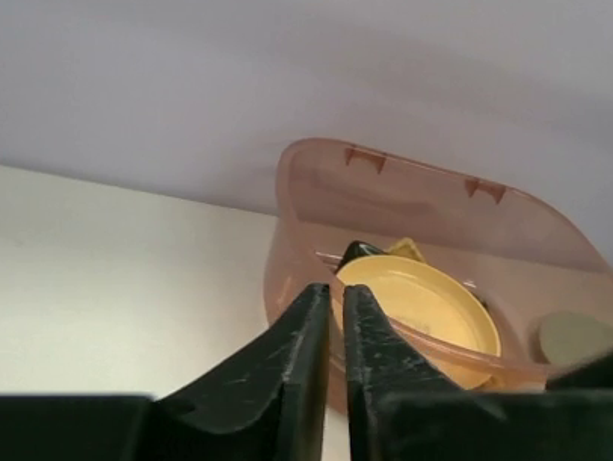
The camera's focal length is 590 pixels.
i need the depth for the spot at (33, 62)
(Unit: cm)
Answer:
The camera is 65.5 cm from the spot at (33, 62).
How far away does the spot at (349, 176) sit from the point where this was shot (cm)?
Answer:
Roughly 72.8 cm from the viewpoint.
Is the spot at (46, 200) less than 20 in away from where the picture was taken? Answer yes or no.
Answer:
No.
